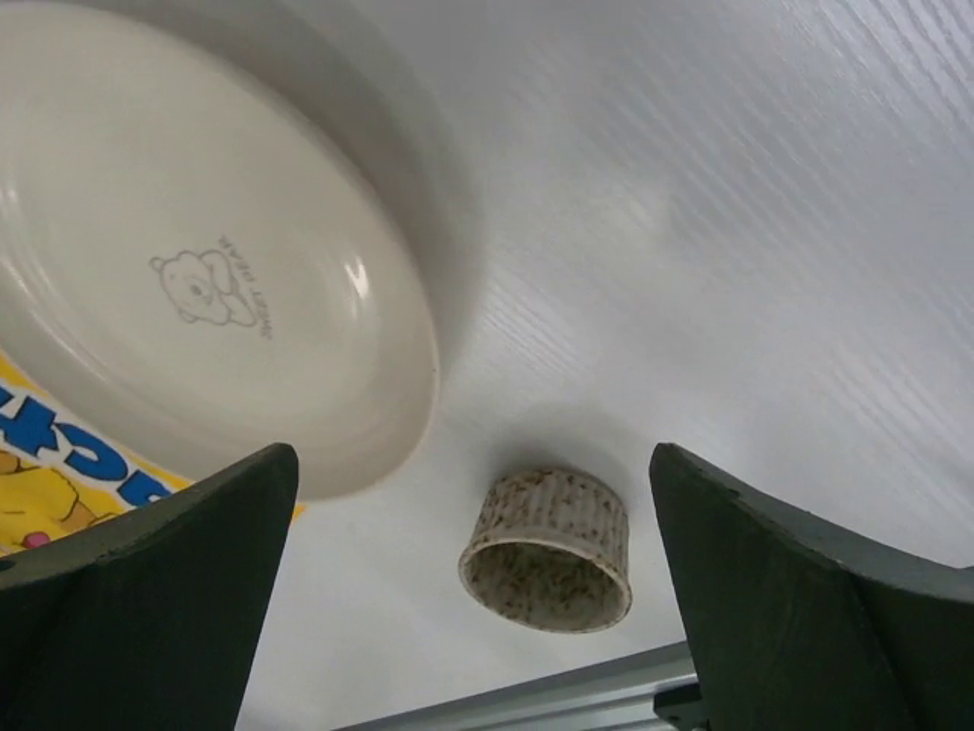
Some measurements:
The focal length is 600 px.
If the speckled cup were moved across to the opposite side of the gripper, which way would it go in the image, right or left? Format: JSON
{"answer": "left"}

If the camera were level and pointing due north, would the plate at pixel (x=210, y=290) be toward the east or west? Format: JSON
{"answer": "west"}

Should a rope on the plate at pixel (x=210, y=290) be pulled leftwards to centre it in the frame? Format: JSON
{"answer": "no"}

